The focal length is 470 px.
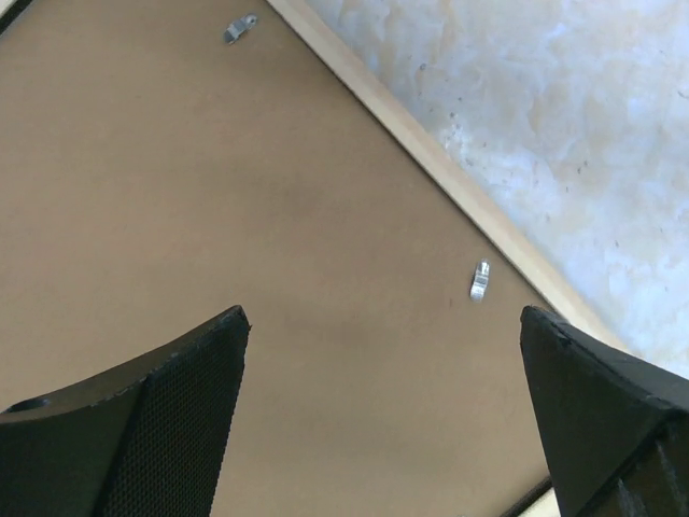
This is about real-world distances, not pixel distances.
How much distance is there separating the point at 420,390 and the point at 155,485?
0.648 ft

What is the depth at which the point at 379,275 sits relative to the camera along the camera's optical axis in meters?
0.267

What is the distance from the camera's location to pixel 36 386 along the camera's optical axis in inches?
12.05

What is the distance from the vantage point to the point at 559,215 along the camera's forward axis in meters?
0.261

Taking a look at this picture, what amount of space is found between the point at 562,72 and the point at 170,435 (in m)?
0.269

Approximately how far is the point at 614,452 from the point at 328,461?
22.2cm

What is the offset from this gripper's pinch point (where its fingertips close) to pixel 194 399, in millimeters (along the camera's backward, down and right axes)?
(41, 12, -47)

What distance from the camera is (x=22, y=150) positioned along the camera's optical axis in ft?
0.972

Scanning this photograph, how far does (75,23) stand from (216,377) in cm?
27.5

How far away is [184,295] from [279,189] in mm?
85

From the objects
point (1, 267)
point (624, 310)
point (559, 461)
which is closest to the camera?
point (559, 461)

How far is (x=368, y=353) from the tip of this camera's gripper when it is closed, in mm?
127

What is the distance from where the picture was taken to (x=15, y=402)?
1.013 ft

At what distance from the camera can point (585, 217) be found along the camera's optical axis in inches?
10.20

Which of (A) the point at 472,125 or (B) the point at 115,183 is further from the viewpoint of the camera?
(B) the point at 115,183

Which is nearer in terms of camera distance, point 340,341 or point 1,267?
point 340,341

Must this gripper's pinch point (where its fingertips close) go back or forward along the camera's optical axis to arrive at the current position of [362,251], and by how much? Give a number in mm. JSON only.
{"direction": "forward", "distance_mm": 119}

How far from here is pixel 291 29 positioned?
276 millimetres

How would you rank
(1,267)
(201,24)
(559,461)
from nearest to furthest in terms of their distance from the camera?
1. (559,461)
2. (201,24)
3. (1,267)

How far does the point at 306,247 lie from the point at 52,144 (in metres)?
0.166

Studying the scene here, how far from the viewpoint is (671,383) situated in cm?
8.2

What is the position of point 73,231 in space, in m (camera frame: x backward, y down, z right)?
(-0.293, -0.016, -0.162)

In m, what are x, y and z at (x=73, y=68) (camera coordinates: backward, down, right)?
(-0.288, -0.113, -0.160)

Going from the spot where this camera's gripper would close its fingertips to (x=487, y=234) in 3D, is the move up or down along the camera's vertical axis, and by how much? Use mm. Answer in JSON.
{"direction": "up", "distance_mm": 33}

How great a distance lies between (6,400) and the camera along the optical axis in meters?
0.310

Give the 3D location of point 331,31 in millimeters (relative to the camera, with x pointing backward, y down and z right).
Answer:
(-270, -131, -7)
